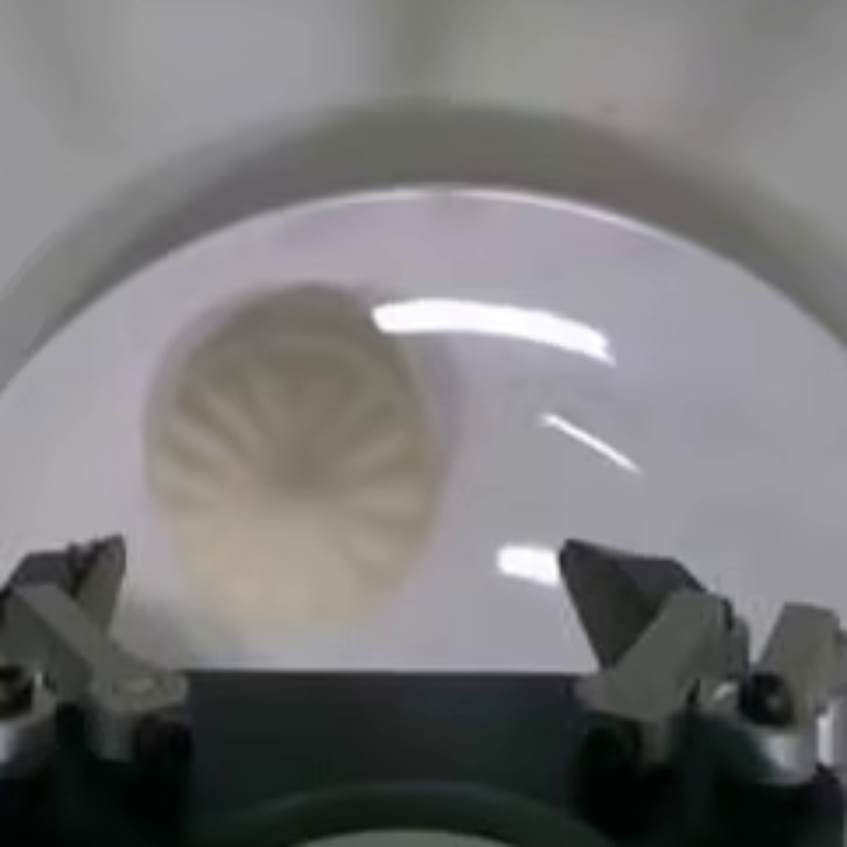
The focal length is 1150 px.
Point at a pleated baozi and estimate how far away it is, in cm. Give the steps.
Position in the image: (281, 446)
Edge pixels: (270, 291), (312, 627)
Span in pixels = sqrt((312 - 270)^2 + (627 - 291)^2) = 339 px
Physical span: about 8.9 cm
Depth = focal length * physical span / span in pixels = 1150 * 8.9 / 339 = 30.2 cm
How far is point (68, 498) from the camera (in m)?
0.319
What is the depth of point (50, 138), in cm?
33.3
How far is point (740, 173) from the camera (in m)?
0.332
